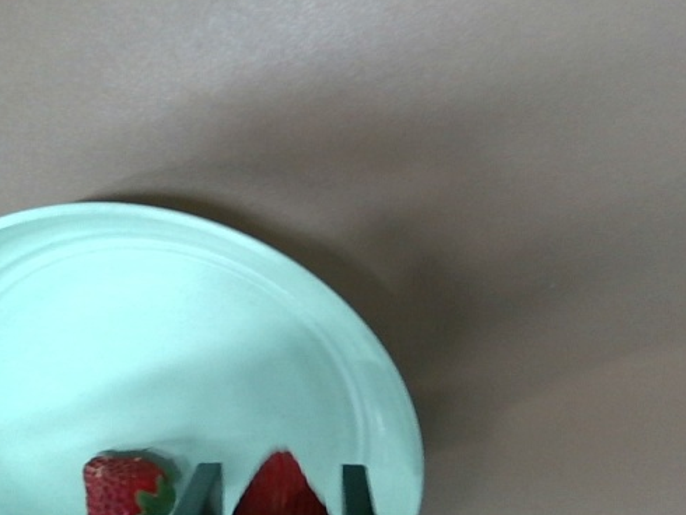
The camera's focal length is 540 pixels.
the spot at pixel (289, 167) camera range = 17.5 cm.
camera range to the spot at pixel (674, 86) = 17.2 cm.
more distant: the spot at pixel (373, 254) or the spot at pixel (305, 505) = The spot at pixel (373, 254).
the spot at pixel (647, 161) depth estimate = 17.8 cm.
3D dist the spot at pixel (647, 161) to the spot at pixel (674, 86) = 2.3 cm.
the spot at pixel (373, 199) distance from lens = 17.9 cm.
